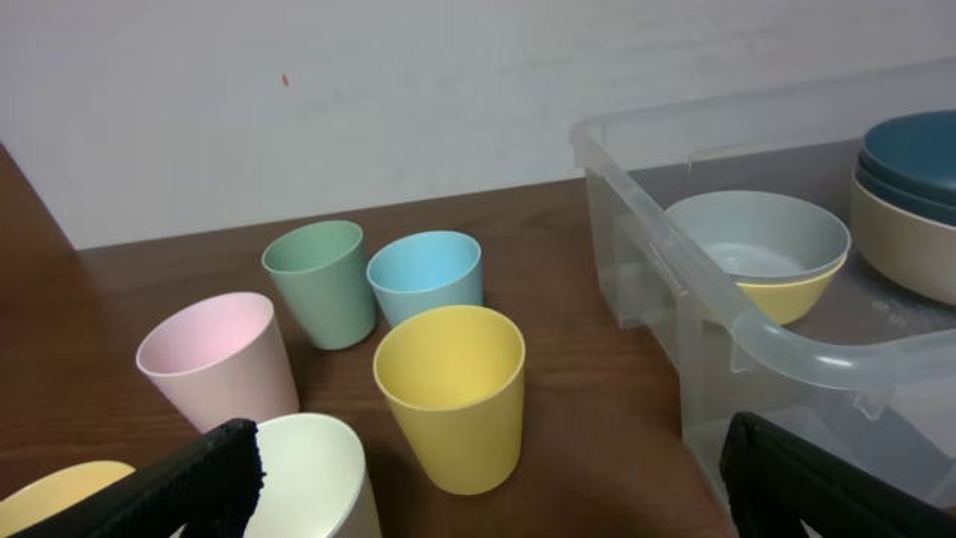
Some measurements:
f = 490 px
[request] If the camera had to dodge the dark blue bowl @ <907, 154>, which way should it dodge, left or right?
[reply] left
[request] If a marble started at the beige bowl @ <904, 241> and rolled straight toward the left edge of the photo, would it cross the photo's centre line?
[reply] yes
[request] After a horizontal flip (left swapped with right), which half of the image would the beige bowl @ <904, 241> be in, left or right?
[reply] left
